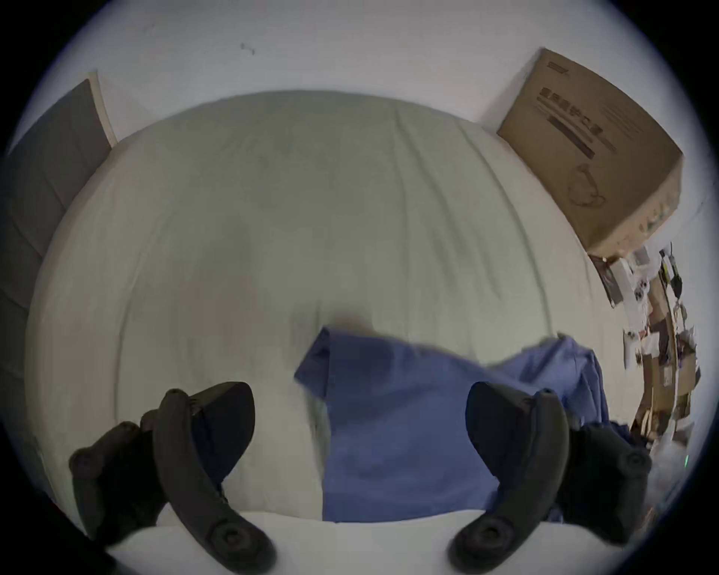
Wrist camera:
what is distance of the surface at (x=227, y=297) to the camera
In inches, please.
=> about 6.0 in
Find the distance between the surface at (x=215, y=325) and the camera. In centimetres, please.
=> about 14.1 cm
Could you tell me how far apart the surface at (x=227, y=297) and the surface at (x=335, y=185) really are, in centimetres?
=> about 17.0 cm
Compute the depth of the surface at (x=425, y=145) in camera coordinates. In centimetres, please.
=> about 33.3 cm
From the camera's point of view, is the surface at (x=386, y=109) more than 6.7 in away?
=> yes
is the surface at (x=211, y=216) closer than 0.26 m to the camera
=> yes
